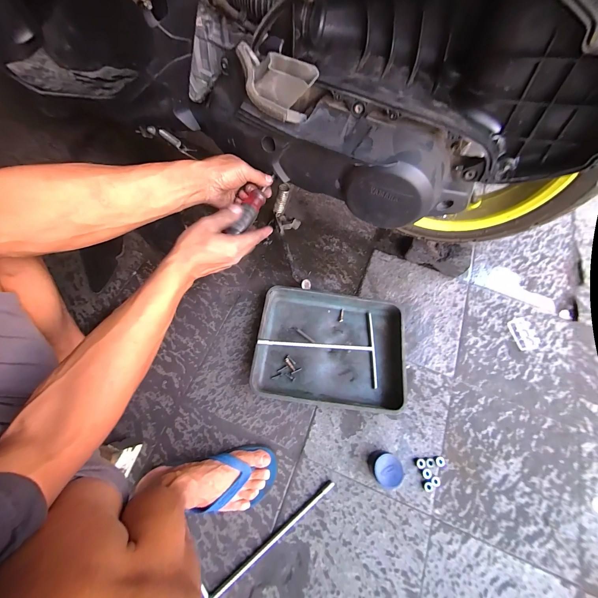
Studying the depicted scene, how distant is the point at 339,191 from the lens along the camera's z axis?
0.444 meters

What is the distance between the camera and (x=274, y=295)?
0.659m

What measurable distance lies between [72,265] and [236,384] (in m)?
0.563

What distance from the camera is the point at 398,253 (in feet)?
2.496

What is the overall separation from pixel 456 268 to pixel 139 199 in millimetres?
748

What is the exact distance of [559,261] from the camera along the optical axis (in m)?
0.774

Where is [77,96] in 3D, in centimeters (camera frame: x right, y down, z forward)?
(-48.7, -44.5, 55.2)

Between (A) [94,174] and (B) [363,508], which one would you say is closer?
(A) [94,174]

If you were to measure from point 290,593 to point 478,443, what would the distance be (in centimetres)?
48.6

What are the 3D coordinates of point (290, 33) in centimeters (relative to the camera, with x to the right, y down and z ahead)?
(-1.1, -35.5, 33.7)

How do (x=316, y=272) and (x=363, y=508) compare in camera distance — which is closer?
(x=363, y=508)

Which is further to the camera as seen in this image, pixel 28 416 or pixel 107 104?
pixel 107 104

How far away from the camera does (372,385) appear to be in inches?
23.92

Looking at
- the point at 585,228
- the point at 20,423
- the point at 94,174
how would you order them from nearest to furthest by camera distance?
the point at 20,423 < the point at 94,174 < the point at 585,228

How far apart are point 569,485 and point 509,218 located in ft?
1.954

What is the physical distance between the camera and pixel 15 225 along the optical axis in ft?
0.894

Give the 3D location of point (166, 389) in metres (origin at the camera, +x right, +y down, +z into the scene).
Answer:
(-0.308, 0.209, 0.584)

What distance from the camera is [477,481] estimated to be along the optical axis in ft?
1.788

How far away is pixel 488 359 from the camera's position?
64.9 centimetres

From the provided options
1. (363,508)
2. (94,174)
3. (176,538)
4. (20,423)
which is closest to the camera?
(176,538)

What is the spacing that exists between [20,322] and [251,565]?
1.826ft

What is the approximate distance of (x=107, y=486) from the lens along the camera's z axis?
0.856ft

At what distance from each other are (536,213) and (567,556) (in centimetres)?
68.7
